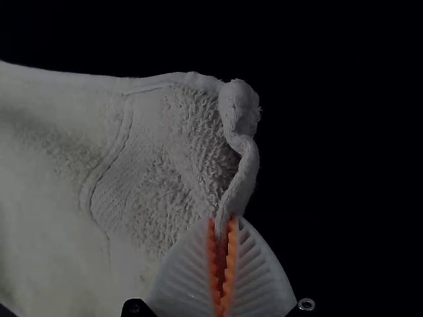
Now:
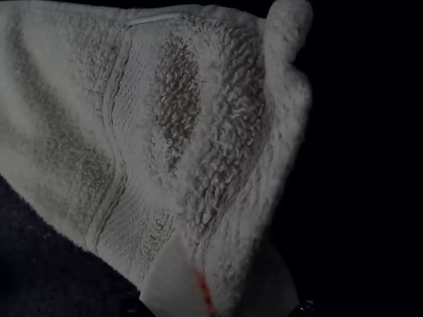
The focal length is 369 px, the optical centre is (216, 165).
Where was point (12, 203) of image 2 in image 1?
out of view
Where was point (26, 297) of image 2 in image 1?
out of view
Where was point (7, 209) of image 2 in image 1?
out of view
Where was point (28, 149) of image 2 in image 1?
out of view
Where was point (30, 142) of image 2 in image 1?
out of view
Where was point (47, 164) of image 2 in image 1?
out of view
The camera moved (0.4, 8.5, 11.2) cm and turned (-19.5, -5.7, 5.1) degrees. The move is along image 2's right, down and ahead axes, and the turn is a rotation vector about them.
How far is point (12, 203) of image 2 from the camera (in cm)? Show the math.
Match in image 1: out of view, so can't triangulate
Estimated depth ≈ 21.8 cm
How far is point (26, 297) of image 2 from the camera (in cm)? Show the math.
Match in image 1: out of view, so can't triangulate
Estimated depth ≈ 21.9 cm
